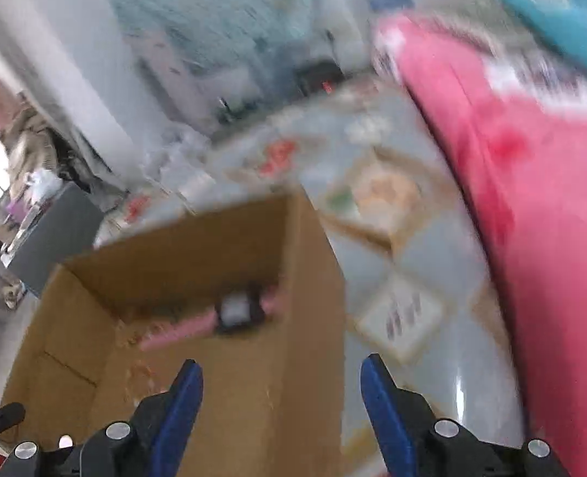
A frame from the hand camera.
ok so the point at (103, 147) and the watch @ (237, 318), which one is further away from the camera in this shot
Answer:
The point at (103, 147)
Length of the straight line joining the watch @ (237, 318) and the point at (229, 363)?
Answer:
4.0 centimetres
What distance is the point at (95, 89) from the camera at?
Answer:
142.1 centimetres
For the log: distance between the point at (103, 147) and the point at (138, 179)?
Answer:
29.9 centimetres
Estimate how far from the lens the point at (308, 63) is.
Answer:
180.3 centimetres
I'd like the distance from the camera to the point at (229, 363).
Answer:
27.3 centimetres
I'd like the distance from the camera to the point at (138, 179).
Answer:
184.0 centimetres
